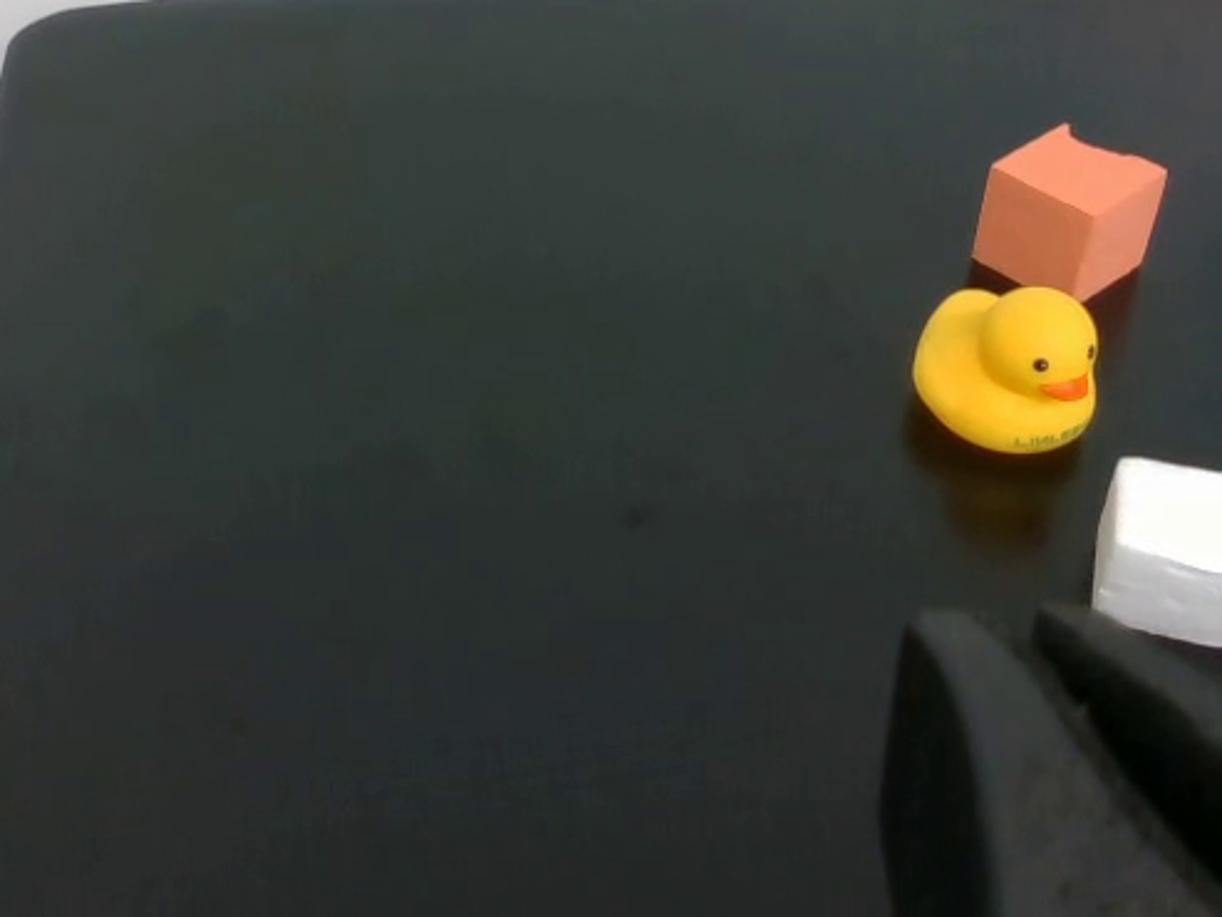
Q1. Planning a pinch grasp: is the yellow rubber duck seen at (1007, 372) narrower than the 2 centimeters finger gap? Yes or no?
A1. no

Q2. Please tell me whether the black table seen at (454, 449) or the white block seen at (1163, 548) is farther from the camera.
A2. the black table

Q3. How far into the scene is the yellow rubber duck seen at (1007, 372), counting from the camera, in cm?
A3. 41.7 centimeters

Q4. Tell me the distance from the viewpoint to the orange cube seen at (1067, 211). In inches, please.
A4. 18.1 inches

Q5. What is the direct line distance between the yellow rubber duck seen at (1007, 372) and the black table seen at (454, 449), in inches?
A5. 6.1 inches

